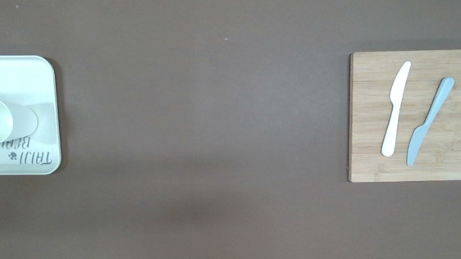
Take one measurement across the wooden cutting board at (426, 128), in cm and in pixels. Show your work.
True span: about 23.6 cm
Edge pixels: (426, 51), (426, 179)
Apparent span = 179 - 51 = 128 px
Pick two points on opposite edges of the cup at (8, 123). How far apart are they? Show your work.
True span: about 6.1 cm
Edge pixels: (8, 102), (8, 139)
Apparent span = 139 - 102 = 37 px
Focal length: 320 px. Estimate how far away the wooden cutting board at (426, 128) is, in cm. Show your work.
Depth = focal length * true span / apparent span = 320 * 23.6 / 128 = 59.0 cm
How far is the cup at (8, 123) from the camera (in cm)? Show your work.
Depth = focal length * true span / apparent span = 320 * 6.1 / 37 = 52.8 cm
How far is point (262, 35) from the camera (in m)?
0.577
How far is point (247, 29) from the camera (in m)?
0.576
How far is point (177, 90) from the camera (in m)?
0.590
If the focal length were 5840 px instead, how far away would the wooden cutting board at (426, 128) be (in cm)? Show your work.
Depth = focal length * true span / apparent span = 5840 * 23.6 / 128 = 1076.8 cm
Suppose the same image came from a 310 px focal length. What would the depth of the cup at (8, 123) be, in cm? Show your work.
Depth = focal length * true span / apparent span = 310 * 6.1 / 37 = 51.1 cm
